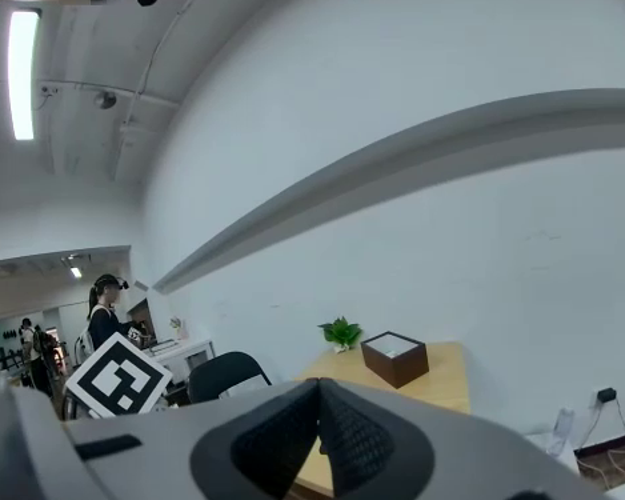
(1) Taking the spot at (291,124) as the closer one, how much farther is the spot at (145,207)? Use cm. A rough figure will do. Just the number.
Solution: 162
(2) What's the camera depth reading for the spot at (316,196)? Use cm. A rough figure will do. Just the number.
Solution: 99
(3) What's the range from the camera to the spot at (329,424)? Use cm. A rough figure will do. Just the number.
Solution: 8
(4) From the camera, how far is the spot at (371,436)? Use cm. A rough figure will do. Just the number.
Solution: 5
(5) What's the camera's distance to the spot at (292,354)? Use cm. A rough figure will do. Just the number.
Solution: 110
(6) Estimate the camera's range to the spot at (293,467). Use cm. A rough figure will do. Just the number.
Solution: 6
